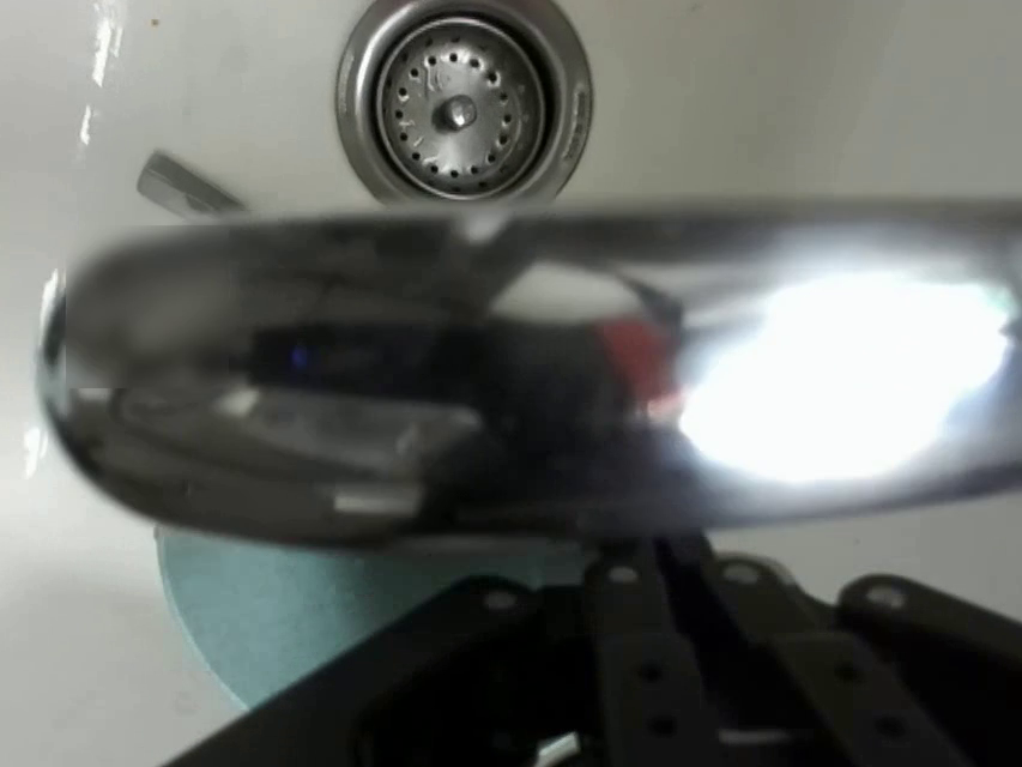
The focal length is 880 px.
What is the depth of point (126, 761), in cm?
32.9
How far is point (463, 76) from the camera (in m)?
0.406
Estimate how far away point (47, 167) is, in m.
0.392
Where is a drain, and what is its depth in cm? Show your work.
Location: (466, 79)
Edge pixels: (338, 100), (590, 100)
Size in pixels = 590 − 338 = 252 px
Actual size ≈ 11.5 cm
Distance from the camera = focal length × actual size / size in pixels = 880 × 11.5 / 252 = 40.2 cm
